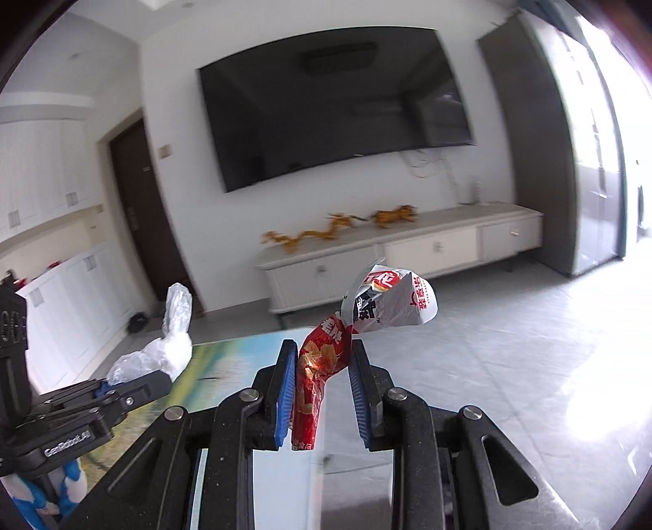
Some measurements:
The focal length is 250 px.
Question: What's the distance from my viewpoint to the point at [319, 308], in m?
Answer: 1.496 metres.

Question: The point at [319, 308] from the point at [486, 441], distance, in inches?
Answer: 57.0 inches.

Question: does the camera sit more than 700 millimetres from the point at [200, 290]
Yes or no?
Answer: Yes.

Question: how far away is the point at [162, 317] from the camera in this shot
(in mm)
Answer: 2062 millimetres.

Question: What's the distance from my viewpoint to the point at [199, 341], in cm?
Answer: 151.5 centimetres.

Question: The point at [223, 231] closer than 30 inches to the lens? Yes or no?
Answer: No.

